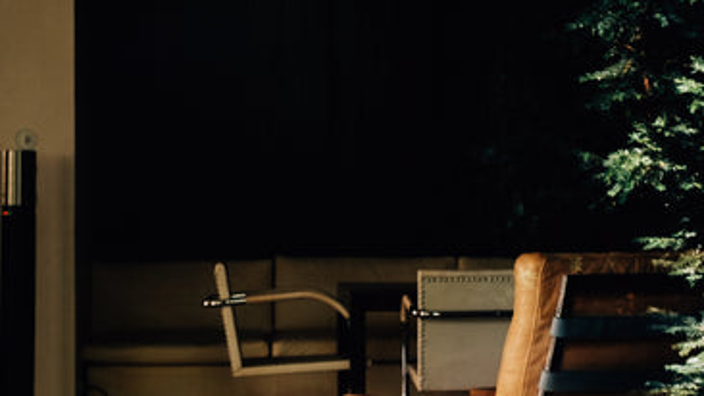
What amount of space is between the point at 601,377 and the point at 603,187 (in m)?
4.04

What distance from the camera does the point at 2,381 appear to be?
579 centimetres

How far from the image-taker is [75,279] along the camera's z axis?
6327 mm

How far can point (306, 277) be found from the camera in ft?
23.0

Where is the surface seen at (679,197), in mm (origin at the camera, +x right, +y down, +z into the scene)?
(923, -2, 3848)

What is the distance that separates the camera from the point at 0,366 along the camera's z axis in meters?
5.82

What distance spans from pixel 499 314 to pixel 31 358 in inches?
87.1

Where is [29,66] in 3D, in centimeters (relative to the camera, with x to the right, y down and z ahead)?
(-147, -60, 627)

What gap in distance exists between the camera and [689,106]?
4127 millimetres

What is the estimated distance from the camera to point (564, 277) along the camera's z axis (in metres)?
3.04

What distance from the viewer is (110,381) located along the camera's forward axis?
6482mm

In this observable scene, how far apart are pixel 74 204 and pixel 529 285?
3.70m

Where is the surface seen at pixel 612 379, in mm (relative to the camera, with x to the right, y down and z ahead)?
(597, 417, 3121)

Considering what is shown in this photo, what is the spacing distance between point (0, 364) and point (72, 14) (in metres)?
1.64

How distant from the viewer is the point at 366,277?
274 inches

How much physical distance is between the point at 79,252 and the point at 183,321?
816 mm

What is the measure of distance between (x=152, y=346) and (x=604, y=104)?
7.73 ft

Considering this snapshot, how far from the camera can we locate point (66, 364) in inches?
247
